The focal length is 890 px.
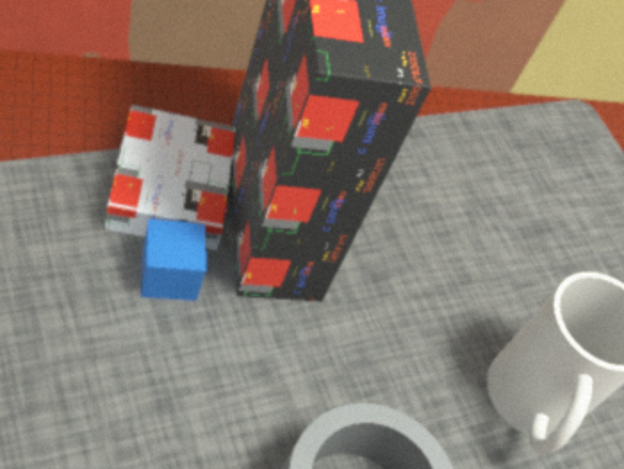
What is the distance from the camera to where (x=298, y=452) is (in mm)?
502

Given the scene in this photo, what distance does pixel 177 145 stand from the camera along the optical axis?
637 millimetres

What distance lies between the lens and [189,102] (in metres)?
0.705

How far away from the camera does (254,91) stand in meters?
0.607

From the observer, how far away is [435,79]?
3.932 feet

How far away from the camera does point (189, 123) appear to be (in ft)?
2.138

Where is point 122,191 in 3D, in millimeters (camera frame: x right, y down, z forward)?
(-128, -29, 601)

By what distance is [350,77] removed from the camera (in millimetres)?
447

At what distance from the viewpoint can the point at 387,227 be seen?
680mm

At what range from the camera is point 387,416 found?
0.530m

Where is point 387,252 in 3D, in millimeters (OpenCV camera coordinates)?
(56, 13, 666)

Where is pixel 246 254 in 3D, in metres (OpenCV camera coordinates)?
(-0.043, 0.013, 0.584)
